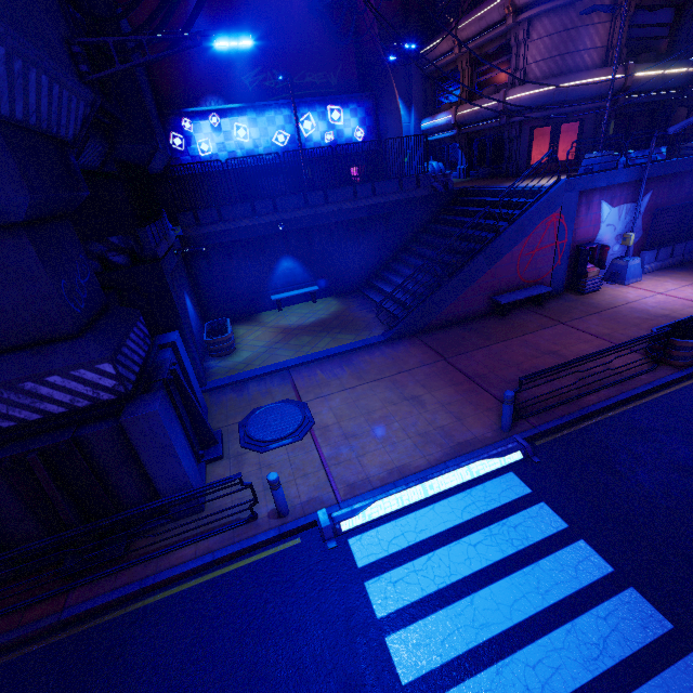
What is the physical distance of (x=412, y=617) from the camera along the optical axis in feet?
17.5

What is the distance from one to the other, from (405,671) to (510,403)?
5.34m

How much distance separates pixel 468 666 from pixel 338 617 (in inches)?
76.3

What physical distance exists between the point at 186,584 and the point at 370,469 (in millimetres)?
4057

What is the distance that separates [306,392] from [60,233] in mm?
7014

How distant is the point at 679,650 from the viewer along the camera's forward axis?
4617mm

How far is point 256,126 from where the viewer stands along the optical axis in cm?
2002

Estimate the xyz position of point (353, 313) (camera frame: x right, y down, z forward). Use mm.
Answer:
(327, -1534, 16094)

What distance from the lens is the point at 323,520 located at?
6.79 metres

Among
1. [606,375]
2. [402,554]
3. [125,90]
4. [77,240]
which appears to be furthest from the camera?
[125,90]

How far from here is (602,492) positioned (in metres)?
6.80

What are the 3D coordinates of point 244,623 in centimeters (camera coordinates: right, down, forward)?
(-164, 444, 557)

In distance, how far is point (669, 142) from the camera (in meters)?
22.2

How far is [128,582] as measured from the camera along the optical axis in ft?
20.4

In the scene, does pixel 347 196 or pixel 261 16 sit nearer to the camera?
pixel 347 196

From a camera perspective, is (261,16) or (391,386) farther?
(261,16)

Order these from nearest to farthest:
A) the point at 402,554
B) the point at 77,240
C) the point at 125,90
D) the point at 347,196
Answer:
1. the point at 402,554
2. the point at 77,240
3. the point at 125,90
4. the point at 347,196

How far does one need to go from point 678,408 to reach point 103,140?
1916 centimetres

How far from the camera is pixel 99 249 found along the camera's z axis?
9.98 meters

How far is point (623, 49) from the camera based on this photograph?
59.3ft

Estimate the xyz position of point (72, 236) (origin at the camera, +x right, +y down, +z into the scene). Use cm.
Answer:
(-544, -218, 687)

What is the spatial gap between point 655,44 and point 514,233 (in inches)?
686

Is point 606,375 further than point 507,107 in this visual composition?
No
